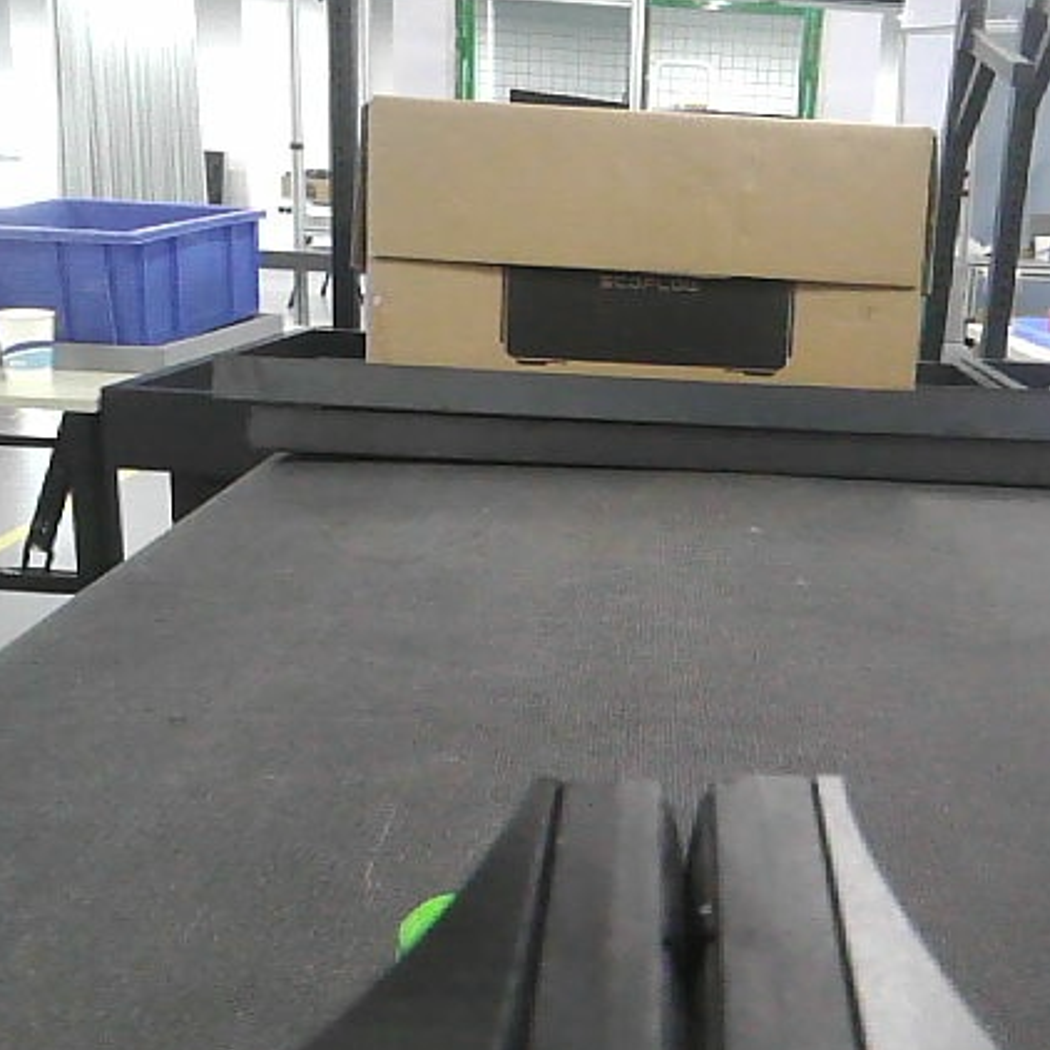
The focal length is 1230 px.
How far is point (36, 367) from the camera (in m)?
1.451
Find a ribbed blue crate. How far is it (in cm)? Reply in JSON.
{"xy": [130, 272], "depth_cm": 151.0}
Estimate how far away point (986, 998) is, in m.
0.371
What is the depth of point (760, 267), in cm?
98.6
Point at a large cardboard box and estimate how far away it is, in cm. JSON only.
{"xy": [551, 240], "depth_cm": 97.8}
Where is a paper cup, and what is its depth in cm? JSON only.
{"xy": [26, 329], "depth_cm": 143.9}
